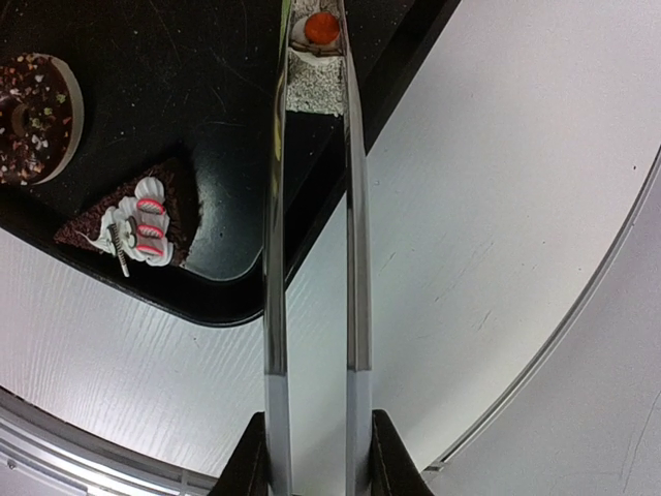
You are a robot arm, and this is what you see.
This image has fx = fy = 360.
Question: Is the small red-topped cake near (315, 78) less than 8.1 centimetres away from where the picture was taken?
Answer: no

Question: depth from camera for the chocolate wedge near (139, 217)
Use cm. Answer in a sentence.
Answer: The chocolate wedge near (139, 217) is at a depth of 14.2 centimetres.

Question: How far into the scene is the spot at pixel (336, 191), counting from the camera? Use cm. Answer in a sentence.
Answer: Seen from the camera, the spot at pixel (336, 191) lies at a depth of 16.9 centimetres.

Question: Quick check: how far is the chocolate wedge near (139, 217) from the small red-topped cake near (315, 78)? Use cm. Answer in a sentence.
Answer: As the crow flies, the chocolate wedge near (139, 217) to the small red-topped cake near (315, 78) is 9.5 centimetres.

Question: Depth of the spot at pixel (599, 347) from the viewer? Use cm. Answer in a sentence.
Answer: The spot at pixel (599, 347) has a depth from the camera of 26.5 centimetres.

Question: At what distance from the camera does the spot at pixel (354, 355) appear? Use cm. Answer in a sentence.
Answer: The depth of the spot at pixel (354, 355) is 8.2 centimetres.

